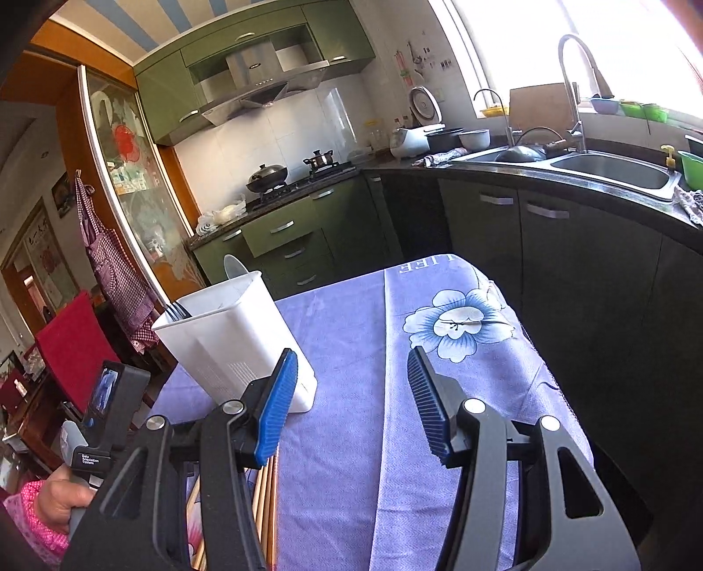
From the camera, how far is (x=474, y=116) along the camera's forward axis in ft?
3.724

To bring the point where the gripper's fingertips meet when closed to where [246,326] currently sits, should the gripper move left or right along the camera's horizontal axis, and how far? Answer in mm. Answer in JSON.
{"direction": "left", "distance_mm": 87}

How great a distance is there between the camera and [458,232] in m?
0.934

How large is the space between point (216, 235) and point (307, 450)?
65.29 inches

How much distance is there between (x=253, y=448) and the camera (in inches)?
2.50

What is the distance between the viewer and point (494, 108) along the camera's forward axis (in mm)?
972

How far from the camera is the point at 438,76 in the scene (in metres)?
1.172

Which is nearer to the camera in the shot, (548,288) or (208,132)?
(548,288)

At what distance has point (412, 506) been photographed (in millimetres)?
158

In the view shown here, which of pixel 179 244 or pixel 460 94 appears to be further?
pixel 179 244

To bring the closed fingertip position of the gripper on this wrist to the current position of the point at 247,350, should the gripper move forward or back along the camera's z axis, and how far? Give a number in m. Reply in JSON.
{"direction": "forward", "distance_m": 0.098}

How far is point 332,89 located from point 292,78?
21.69 inches

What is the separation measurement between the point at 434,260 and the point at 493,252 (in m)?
0.427

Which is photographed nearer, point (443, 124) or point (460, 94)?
point (460, 94)

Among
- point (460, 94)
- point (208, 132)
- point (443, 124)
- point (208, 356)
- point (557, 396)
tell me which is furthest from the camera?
point (208, 132)

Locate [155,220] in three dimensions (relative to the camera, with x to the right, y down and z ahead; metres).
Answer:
(-1.135, -0.405, 1.250)

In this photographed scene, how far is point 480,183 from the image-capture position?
2.212ft

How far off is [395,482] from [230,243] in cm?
171.0

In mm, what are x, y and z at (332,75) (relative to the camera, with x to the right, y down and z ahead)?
(-134, -1739, 1689)

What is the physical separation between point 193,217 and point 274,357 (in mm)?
2037

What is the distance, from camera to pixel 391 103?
171.2 cm

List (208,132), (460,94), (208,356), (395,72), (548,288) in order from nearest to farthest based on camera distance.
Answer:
(208,356), (548,288), (460,94), (395,72), (208,132)

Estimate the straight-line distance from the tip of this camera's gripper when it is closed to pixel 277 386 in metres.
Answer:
0.047

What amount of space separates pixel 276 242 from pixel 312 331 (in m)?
1.309

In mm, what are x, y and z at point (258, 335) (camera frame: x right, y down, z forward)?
(-79, 40, 224)

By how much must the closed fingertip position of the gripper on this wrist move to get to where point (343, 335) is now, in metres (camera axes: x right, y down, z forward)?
(-0.009, 0.028, 0.252)

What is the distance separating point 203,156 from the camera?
5.863ft
